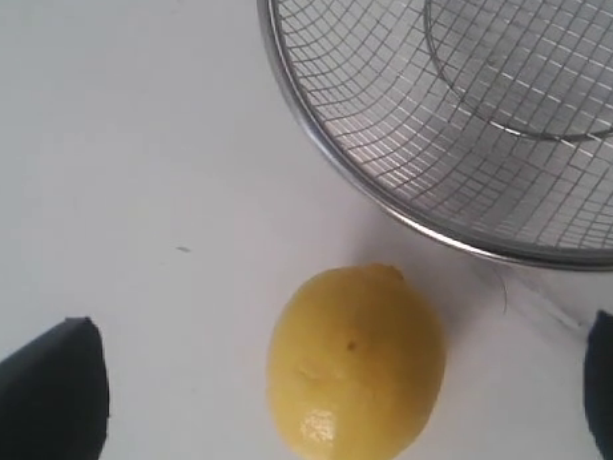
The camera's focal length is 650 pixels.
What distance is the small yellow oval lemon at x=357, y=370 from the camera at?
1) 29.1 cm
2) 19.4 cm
2
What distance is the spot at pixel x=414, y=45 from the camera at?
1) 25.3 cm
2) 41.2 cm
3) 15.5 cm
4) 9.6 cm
1
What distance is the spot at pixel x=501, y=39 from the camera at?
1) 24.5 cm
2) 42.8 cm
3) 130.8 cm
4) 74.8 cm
1
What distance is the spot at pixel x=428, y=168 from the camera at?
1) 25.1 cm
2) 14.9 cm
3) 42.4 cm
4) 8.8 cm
1
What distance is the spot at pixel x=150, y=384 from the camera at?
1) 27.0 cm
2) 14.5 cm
1
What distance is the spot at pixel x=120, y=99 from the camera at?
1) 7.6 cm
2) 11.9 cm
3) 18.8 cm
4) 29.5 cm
4
